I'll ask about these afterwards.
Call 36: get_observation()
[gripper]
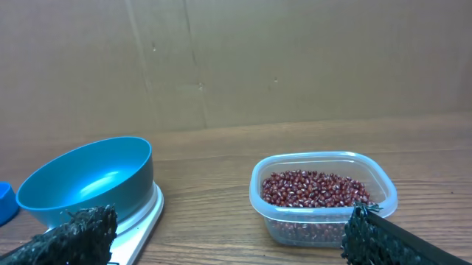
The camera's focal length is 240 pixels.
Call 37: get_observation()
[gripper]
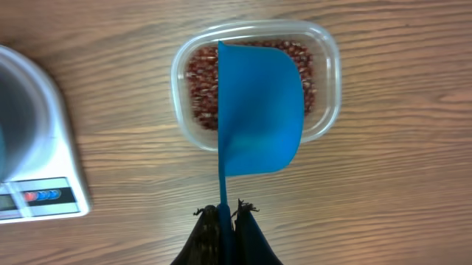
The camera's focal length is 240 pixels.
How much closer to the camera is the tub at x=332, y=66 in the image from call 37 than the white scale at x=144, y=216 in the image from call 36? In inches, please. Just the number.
4.2

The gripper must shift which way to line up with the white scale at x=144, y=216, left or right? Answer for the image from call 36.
left

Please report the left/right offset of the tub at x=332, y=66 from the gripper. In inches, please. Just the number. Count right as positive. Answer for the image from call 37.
3.6

